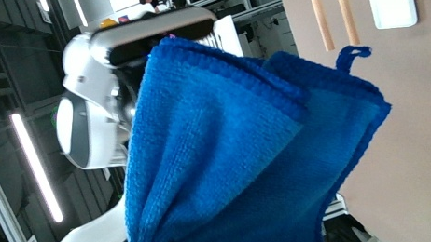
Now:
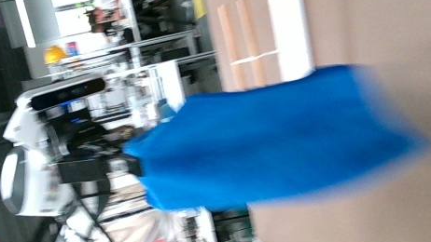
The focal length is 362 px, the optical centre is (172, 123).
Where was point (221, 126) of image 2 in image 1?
moved
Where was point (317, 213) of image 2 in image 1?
[419, 158]
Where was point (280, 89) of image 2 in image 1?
moved
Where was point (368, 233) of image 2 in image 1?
out of view
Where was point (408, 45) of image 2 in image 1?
out of view
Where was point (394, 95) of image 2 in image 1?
out of view
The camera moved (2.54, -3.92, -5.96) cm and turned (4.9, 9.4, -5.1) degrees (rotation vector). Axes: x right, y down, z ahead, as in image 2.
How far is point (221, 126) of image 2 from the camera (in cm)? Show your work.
Same point in image 1: it moved, so can't triangulate
Depth by eye ≈ 29.2 cm
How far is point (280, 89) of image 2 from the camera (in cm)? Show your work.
Same point in image 1: it moved, so can't triangulate
Depth by eye ≈ 29.9 cm
